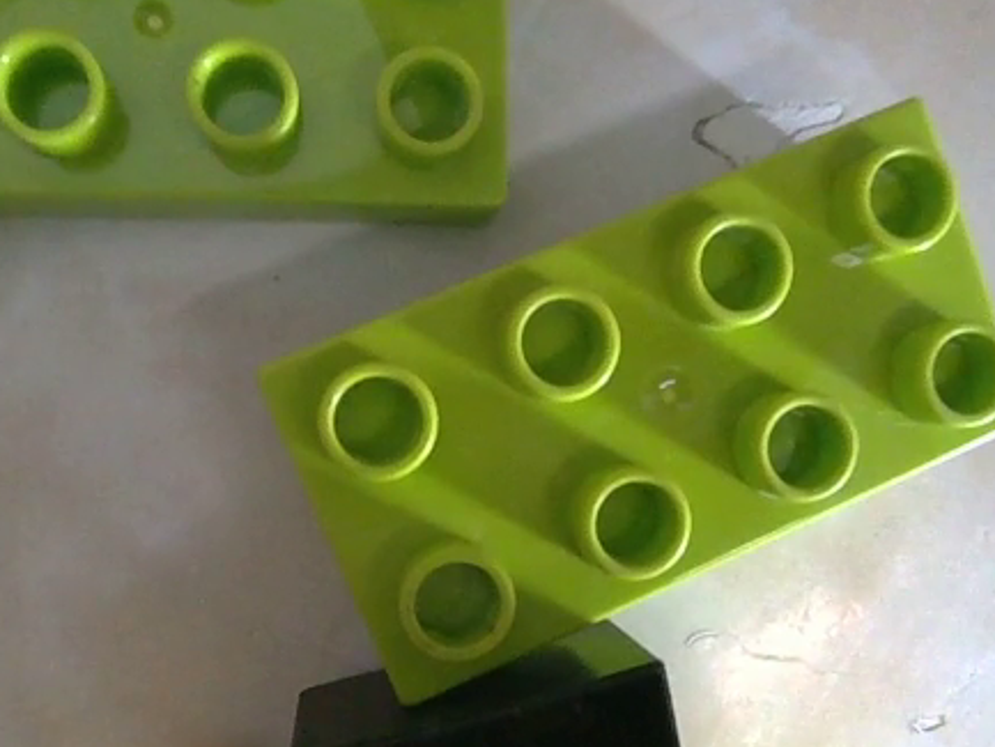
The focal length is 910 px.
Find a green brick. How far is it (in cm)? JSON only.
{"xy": [745, 403], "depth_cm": 7.7}
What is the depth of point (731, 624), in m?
0.101
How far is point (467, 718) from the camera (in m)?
0.073
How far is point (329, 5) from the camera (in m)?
0.078
